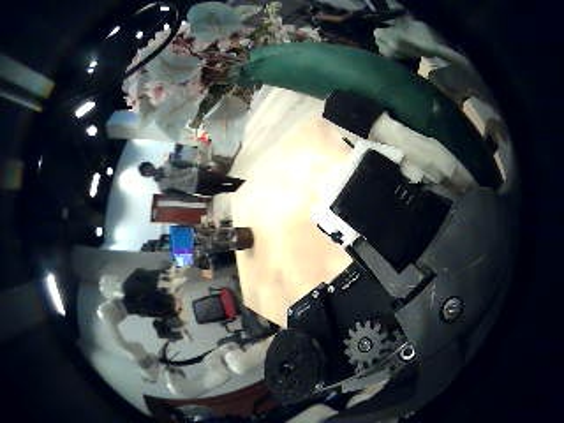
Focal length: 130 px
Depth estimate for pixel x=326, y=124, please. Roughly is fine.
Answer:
Approximately 35cm
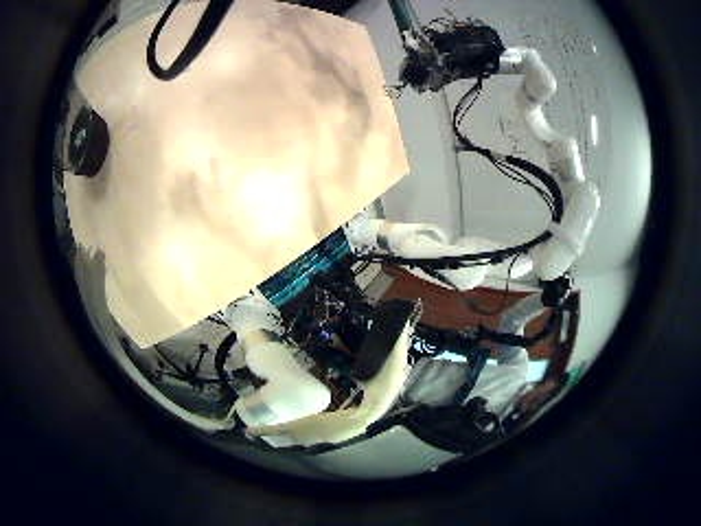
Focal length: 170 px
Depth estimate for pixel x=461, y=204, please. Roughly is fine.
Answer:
Approximately 111cm
